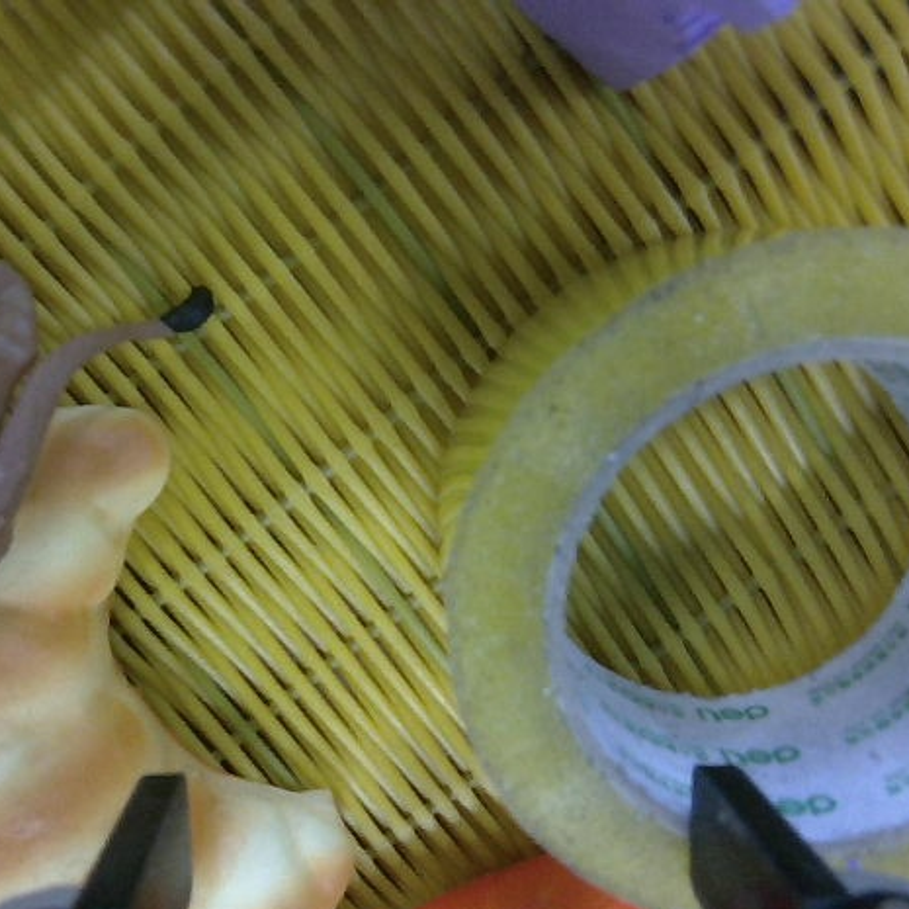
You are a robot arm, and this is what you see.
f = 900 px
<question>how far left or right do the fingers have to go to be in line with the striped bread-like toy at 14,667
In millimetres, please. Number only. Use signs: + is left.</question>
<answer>73</answer>
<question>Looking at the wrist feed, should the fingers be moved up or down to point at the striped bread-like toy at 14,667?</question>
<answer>up</answer>
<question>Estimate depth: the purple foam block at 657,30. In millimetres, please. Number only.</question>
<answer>129</answer>
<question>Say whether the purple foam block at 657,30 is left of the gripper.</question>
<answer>no</answer>
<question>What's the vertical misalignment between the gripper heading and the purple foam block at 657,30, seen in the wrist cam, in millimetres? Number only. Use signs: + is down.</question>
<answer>-124</answer>
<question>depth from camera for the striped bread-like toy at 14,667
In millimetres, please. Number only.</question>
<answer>155</answer>
